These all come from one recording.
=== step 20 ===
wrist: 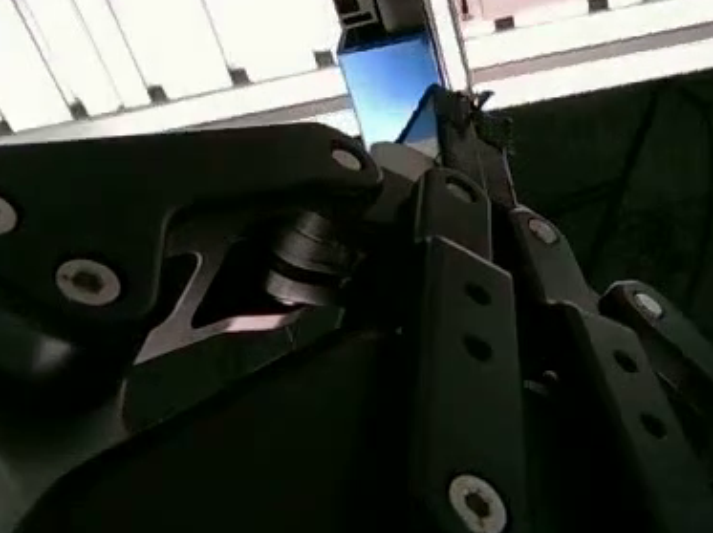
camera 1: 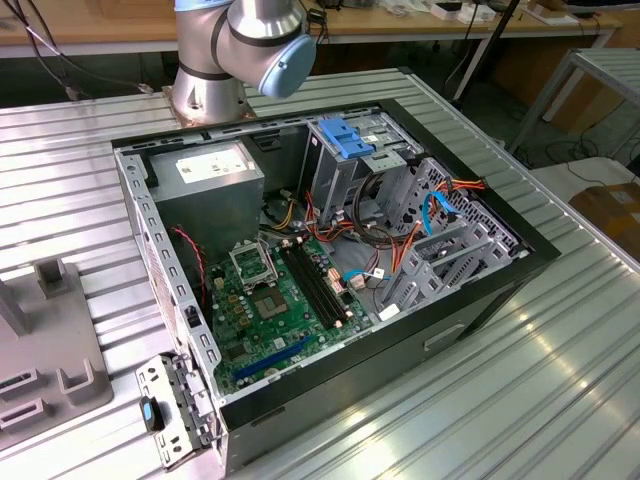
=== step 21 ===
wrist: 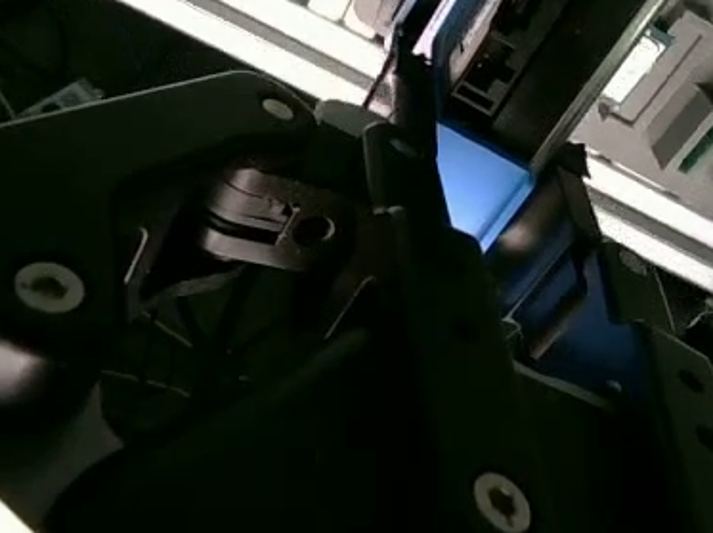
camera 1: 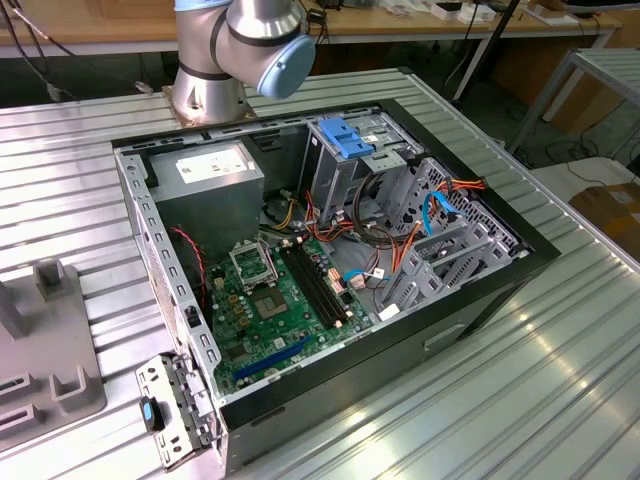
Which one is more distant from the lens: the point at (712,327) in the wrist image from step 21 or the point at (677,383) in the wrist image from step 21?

the point at (712,327) in the wrist image from step 21

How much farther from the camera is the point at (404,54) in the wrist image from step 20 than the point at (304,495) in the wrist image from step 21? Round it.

9 cm

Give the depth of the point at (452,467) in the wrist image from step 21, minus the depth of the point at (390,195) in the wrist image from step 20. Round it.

-5 cm

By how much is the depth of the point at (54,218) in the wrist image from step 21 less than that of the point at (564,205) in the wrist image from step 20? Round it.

122 cm

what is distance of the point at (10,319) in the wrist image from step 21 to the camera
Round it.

7 cm

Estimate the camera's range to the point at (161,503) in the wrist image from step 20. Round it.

6 cm

